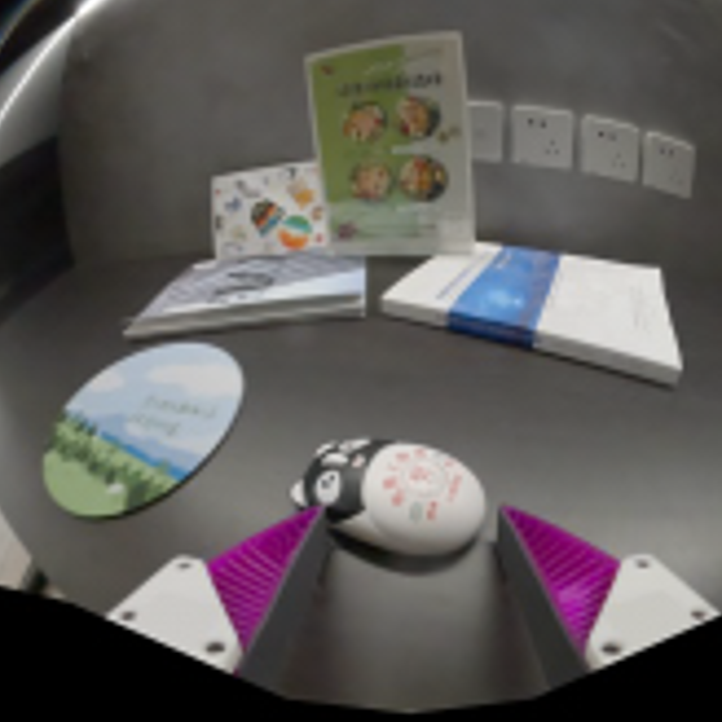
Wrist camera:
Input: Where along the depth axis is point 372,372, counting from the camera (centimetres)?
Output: roughly 32.0cm
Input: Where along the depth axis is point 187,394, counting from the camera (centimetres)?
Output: roughly 31.0cm
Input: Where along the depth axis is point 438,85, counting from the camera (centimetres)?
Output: roughly 37.8cm
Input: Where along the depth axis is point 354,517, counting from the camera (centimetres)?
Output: roughly 16.2cm
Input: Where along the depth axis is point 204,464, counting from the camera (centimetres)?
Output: roughly 24.4cm
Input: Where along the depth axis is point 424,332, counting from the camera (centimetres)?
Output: roughly 36.9cm
